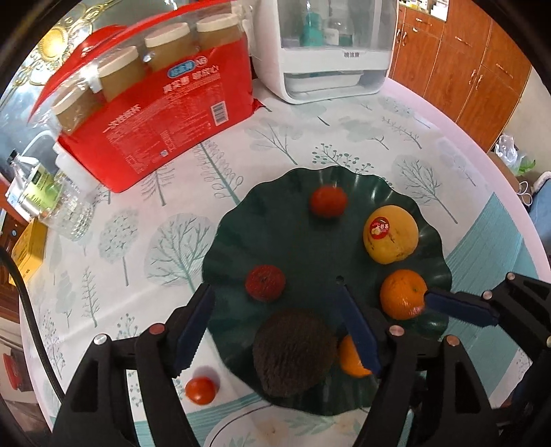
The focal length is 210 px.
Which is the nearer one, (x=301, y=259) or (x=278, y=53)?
(x=301, y=259)

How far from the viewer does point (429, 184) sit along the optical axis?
0.233m

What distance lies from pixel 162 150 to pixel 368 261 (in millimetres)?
301

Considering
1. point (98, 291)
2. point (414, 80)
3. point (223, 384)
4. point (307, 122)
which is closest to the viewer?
point (223, 384)

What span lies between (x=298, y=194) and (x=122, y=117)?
23.1 centimetres

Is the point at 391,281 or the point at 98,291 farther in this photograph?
the point at 98,291

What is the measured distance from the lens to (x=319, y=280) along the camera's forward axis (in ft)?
0.616

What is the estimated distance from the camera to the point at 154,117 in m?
0.207

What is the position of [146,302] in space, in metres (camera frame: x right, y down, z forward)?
(-0.142, 0.077, 0.195)

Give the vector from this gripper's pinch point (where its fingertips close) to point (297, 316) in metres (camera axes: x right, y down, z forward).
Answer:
(0.016, 0.021, 0.003)

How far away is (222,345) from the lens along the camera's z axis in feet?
0.504

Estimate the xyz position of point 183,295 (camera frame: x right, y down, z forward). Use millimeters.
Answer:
(-93, 64, 197)

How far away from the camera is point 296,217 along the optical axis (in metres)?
0.213

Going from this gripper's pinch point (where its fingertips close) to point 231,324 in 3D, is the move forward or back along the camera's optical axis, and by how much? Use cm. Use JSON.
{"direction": "forward", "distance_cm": 3.6}

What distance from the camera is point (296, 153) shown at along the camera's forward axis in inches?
10.55

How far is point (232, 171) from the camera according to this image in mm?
263

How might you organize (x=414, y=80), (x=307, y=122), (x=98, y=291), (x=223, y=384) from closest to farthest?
(x=223, y=384)
(x=98, y=291)
(x=307, y=122)
(x=414, y=80)

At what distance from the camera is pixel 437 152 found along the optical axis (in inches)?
10.28

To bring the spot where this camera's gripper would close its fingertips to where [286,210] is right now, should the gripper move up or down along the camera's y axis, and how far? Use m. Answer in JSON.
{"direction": "up", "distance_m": 0.057}

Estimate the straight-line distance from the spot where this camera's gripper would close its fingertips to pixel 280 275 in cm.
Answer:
4.6

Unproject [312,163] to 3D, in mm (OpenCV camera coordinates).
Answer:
(49, -89, 258)

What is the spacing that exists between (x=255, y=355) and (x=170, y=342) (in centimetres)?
7.9

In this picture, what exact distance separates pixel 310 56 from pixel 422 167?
0.232m

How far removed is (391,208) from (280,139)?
0.187 m

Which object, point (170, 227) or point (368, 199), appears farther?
point (170, 227)

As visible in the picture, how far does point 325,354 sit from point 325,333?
1.5 centimetres

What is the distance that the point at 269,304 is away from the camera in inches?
7.14
